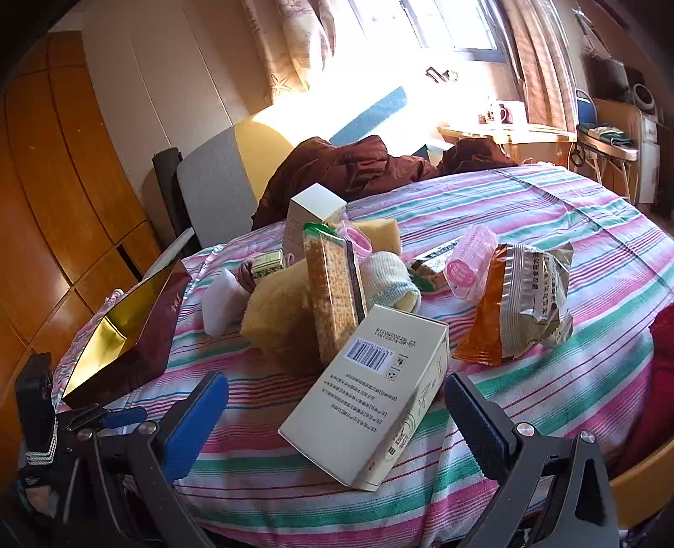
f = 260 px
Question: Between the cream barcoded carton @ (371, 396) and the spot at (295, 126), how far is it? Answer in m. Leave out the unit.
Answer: 1.090

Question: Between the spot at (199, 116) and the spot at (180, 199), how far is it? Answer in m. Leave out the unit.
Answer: 0.482

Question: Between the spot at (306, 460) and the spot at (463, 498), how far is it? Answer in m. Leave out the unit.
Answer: 0.105

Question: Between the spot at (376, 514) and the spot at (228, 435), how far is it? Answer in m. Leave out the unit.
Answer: 0.132

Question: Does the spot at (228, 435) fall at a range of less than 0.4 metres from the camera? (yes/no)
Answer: yes

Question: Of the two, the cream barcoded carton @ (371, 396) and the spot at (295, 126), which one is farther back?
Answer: spot at (295, 126)

